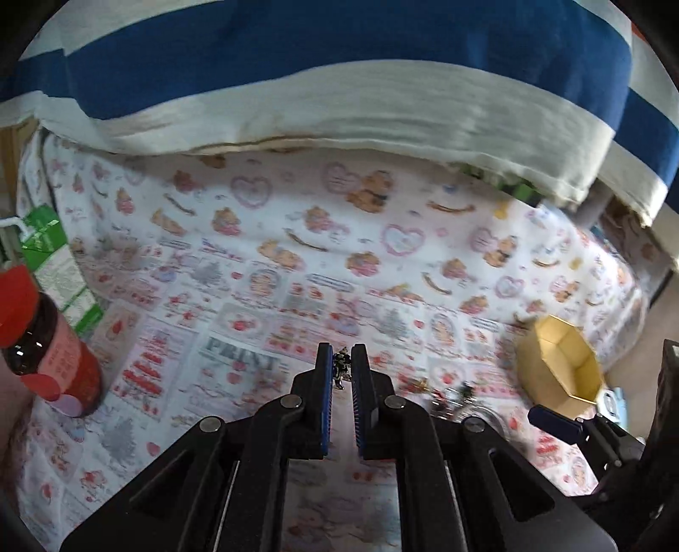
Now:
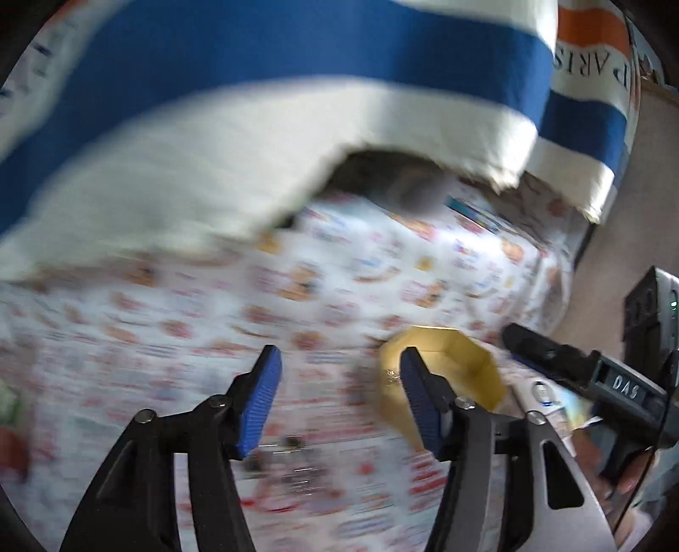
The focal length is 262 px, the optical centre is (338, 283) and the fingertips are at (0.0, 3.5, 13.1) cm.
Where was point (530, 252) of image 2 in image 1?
[630, 280]
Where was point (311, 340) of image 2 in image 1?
[479, 306]
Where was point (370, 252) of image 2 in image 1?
[553, 242]
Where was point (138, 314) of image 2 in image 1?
[332, 238]
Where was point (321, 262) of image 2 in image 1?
[522, 238]
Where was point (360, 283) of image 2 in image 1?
[534, 265]
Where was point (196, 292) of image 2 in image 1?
[415, 231]
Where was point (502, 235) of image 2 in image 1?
[617, 259]
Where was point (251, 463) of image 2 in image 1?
[434, 405]
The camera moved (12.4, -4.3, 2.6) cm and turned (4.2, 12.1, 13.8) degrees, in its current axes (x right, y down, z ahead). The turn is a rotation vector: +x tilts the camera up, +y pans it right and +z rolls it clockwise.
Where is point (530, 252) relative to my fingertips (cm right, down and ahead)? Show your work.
Same point in image 1: (630, 280)
Lens distortion: too large to triangulate
Estimated depth ~ 24.0 cm
Right of the camera ~ 22.2 cm
Down from the camera ~ -3.6 cm
Offset = (right, down, depth) - fingertips = (22.2, -3.6, 24.0) - (0.0, 3.5, 13.1) = (22.2, -7.1, 10.9) cm
If I closed now, would that point be between the fingertips? no
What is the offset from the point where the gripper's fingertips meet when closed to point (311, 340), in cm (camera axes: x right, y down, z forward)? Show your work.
Same point in image 1: (479, 306)
Lens distortion: too large to triangulate
Estimated depth ~ 25.2 cm
Right of the camera = (x - centre x) * depth / focal length = (311 - 338) * 25.2 / 262 = -2.6 cm
Down from the camera = (y - centre y) * depth / focal length = (340 - 283) * 25.2 / 262 = 5.5 cm
Offset = (right, down, depth) - fingertips = (-2.6, 5.5, 25.2) - (0.0, 3.5, 13.1) = (-2.6, 2.0, 12.1) cm
If I closed now, would that point be between the fingertips? no
